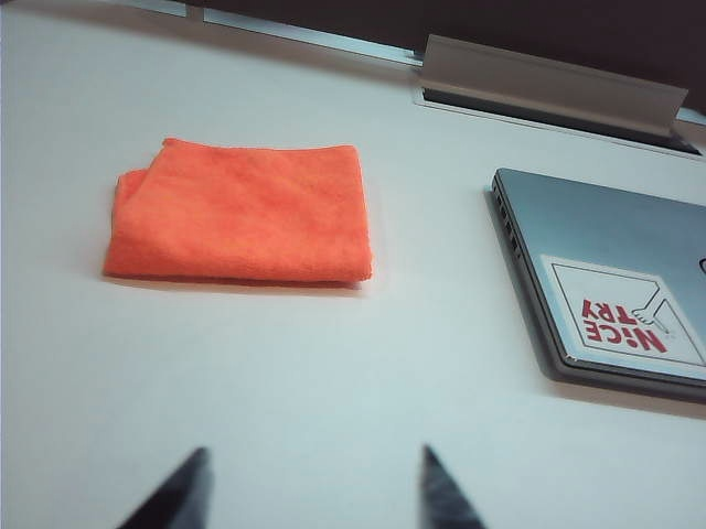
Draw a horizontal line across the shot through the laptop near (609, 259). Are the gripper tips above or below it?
The gripper tips appear below the laptop near (609, 259) in the shot.

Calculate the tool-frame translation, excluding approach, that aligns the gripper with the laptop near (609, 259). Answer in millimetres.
The in-plane displacement from the gripper axis to the laptop near (609, 259) amounts to 186 millimetres to the right and 93 millimetres down.

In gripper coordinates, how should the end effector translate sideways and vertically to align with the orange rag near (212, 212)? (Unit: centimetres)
It's 9.2 centimetres to the left and 5.0 centimetres down.

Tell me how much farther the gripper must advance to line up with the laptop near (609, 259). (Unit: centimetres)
Approx. 25.9 centimetres.

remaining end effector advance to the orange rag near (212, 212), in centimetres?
24.0 centimetres or so.

